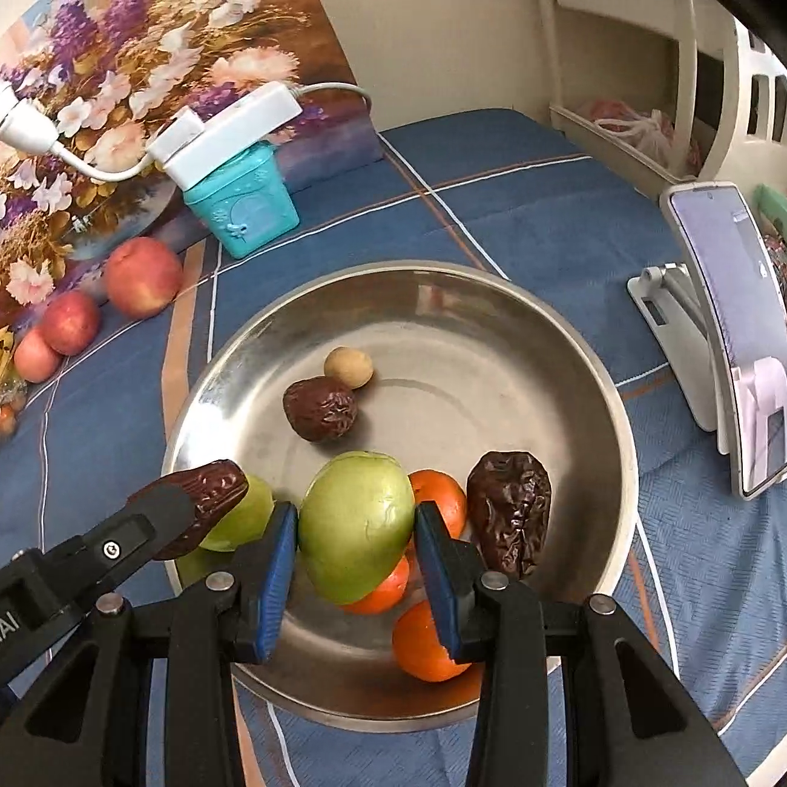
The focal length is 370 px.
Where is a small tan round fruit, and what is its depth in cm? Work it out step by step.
Location: (348, 367)
Endpoints: (328, 354), (371, 378)
Apparent size = √((371 − 328)² + (378 − 354)²) = 49 px
True size ≈ 2.6 cm
Distance from the camera = focal length × true size ÷ apparent size = 370 × 2.6 ÷ 49 = 19.6 cm
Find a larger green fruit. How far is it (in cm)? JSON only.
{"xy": [357, 524], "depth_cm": 10.6}
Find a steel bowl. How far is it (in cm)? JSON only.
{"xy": [566, 376], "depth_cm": 15.0}
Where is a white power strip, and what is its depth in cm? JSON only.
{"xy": [227, 137], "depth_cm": 20.5}
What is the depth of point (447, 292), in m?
0.186
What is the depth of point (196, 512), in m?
0.117
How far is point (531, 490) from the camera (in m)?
0.128
